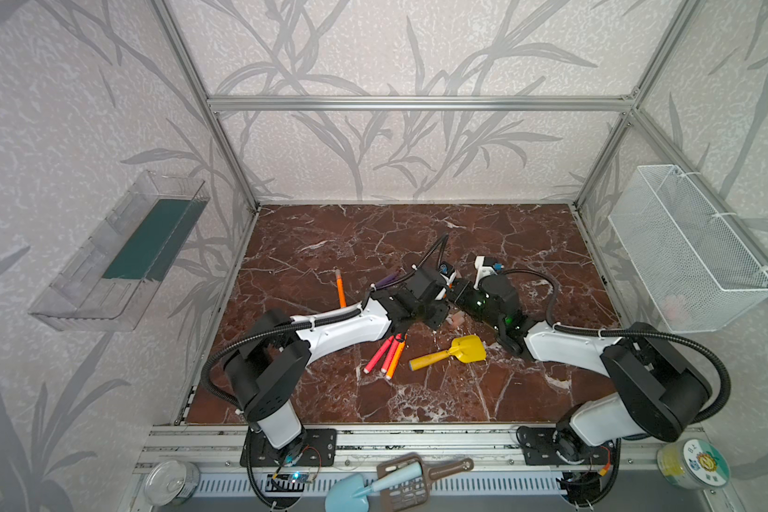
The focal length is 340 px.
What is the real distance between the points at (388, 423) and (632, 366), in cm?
54.2
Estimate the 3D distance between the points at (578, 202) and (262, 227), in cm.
113.2
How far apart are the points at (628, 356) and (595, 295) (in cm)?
60.2
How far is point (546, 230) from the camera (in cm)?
116.5
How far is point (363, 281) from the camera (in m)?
1.033
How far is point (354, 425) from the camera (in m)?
0.792
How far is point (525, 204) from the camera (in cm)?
123.5
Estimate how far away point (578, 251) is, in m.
1.110
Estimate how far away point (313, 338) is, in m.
0.482
